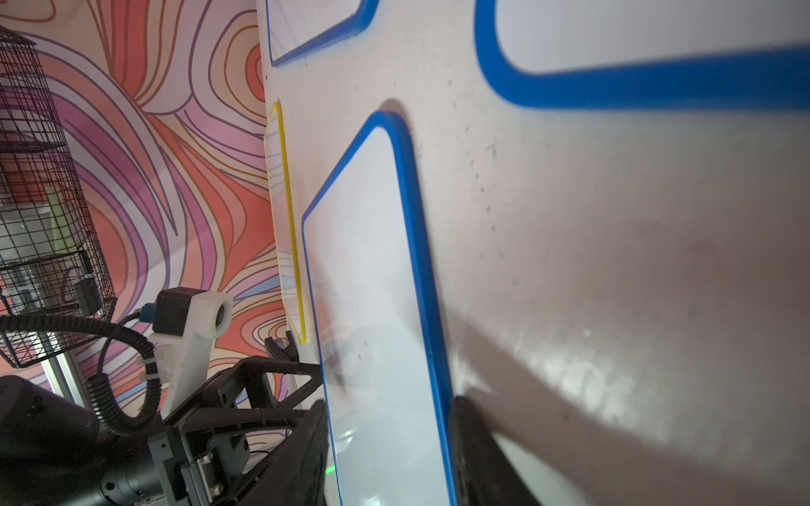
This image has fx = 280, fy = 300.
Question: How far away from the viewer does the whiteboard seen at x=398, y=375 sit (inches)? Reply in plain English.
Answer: 5.7 inches from the camera.

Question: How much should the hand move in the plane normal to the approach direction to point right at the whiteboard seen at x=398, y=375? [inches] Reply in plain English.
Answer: It's 0.1 inches right and 1.1 inches down.

